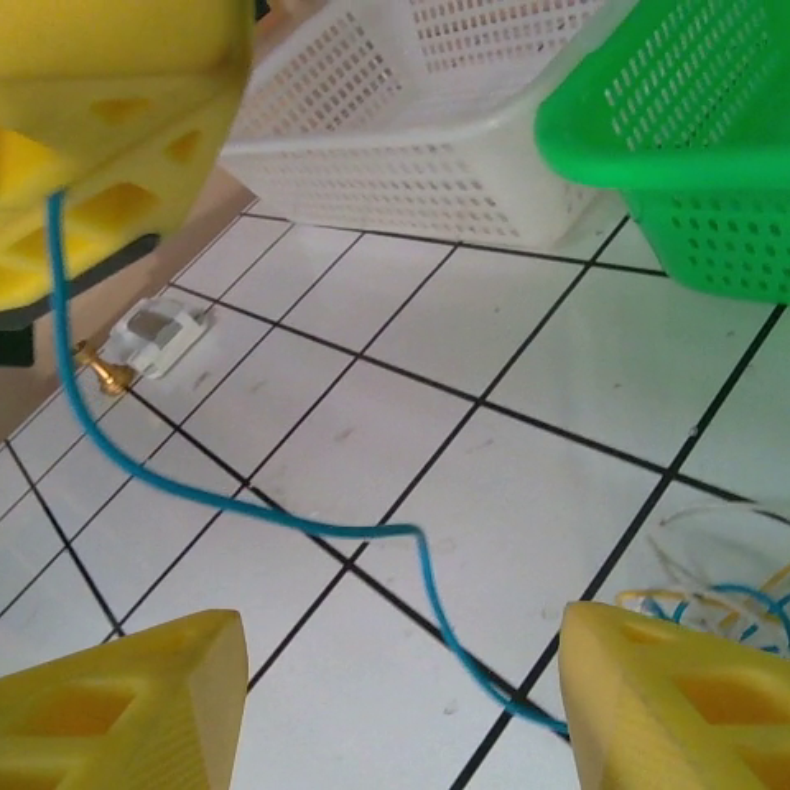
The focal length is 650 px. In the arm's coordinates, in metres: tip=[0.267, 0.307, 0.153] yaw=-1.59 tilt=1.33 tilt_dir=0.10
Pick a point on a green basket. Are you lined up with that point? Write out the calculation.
Green basket: at (744, 122)
Going straight down, the gripper lands: below the picture
Offset right in the picture ≈ 0.151 m
Offset up in the picture ≈ 0.298 m
Picture right, in the arm's axes = (cos(yaw), sin(yaw)) = (cos(-1.59), sin(-1.59)) = (-0.019, -1.000)
Picture up, in the arm's axes = (-sin(yaw), cos(yaw)) = (1.000, -0.019)
Move = offset right × picture right + offset up × picture up = 0.151 × (-0.019, -1.000) + 0.298 × (1.000, -0.019) = (0.295, -0.157) m
Goal = tip + move = (0.267, 0.307) + (0.295, -0.157) = (0.562, 0.150) m
Distance to move = √(0.295² + (-0.157)²) = 0.334 m
Lined up (within 0.02 m)? 0.334 ≥ 0.02, so no
